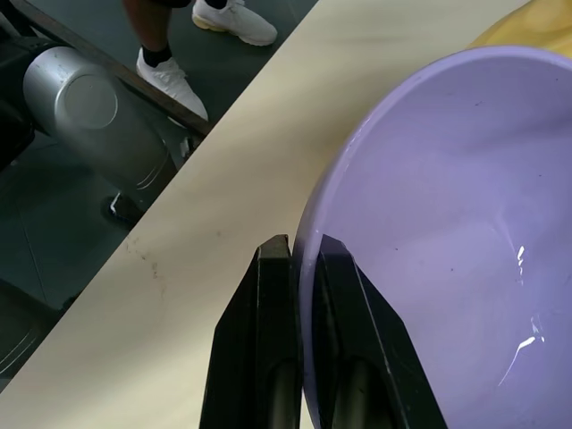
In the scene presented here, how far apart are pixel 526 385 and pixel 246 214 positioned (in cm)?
20.2

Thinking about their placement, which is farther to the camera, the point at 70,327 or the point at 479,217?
the point at 70,327

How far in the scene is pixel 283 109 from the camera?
315 mm

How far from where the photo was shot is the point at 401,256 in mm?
128

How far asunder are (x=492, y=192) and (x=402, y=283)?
5.1cm

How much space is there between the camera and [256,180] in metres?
0.290

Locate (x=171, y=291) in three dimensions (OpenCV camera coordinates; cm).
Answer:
(-7.8, 5.5, 24.9)

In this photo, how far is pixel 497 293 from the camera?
140 millimetres

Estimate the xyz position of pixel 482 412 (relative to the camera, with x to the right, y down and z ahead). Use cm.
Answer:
(7.4, 7.4, 12.9)

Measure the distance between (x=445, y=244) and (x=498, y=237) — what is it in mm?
25

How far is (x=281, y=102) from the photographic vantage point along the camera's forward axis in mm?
317

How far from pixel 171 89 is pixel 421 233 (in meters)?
0.961

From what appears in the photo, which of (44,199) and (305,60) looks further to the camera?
(44,199)

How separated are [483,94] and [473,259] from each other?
6.5 cm

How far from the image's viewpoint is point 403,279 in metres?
0.128

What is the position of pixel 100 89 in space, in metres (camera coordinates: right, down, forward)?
(-0.178, -0.122, 0.344)

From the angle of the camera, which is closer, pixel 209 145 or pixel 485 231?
pixel 485 231

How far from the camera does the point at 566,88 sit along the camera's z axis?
0.099 meters

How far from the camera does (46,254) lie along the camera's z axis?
0.844 m

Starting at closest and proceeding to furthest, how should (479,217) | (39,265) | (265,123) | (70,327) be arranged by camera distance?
(479,217), (70,327), (265,123), (39,265)

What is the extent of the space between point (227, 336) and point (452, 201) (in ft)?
0.345

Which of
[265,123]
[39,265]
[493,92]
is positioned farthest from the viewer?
[39,265]

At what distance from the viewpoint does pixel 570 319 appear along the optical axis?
0.448 feet
